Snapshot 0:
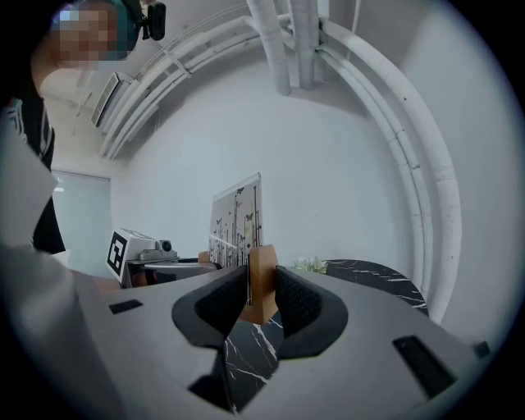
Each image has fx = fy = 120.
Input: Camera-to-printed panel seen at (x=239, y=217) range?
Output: 13.5 cm
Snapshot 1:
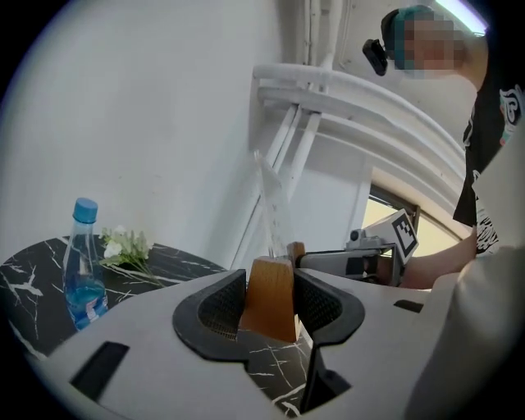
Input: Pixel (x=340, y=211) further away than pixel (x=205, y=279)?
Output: Yes
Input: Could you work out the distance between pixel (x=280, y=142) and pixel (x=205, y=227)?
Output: 84.2 cm
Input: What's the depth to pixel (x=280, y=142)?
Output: 82.4 cm
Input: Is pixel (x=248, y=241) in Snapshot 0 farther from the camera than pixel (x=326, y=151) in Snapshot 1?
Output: No
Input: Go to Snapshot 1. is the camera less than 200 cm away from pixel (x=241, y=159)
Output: Yes
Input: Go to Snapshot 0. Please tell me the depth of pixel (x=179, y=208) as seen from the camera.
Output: 100.1 cm
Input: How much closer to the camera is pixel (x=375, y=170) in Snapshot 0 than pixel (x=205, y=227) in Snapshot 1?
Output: 27.2 cm
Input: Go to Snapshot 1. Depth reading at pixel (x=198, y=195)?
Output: 72.1 cm
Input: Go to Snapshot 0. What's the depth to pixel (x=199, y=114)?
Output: 100.5 cm
